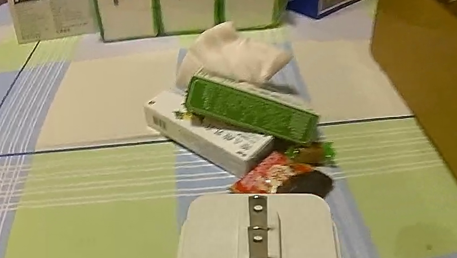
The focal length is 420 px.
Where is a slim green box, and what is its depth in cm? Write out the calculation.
Pixel: (219, 99)
Opposite edges: (187, 90), (317, 125)
Apparent span = sqrt((317 - 187)^2 + (125 - 90)^2) = 135 px
True span ≈ 11.5 cm
Distance = focal length * true span / apparent span = 420 * 11.5 / 135 = 35.8 cm
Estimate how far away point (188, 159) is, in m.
0.380
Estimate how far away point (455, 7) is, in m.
0.485
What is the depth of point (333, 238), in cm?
14.4
